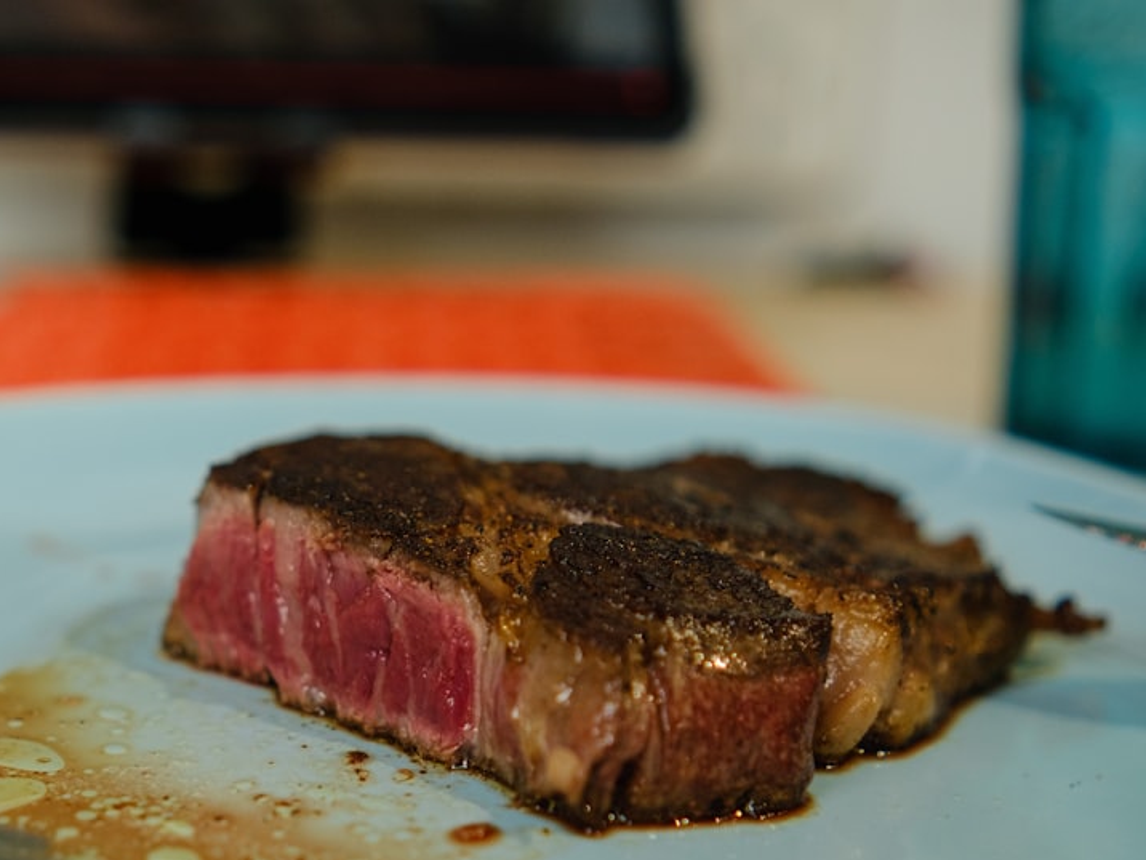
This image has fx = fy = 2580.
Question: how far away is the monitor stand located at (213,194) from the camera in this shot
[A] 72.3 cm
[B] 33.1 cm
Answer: A

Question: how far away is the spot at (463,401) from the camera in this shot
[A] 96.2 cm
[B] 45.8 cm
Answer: B

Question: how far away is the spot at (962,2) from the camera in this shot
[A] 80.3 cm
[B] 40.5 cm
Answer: A

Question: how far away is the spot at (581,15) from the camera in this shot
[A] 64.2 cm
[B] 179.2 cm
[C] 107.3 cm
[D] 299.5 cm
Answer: A

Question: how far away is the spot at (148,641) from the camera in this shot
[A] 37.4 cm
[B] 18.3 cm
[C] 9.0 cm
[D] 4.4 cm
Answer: A

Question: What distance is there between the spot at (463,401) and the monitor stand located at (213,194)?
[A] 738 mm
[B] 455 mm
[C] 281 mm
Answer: C

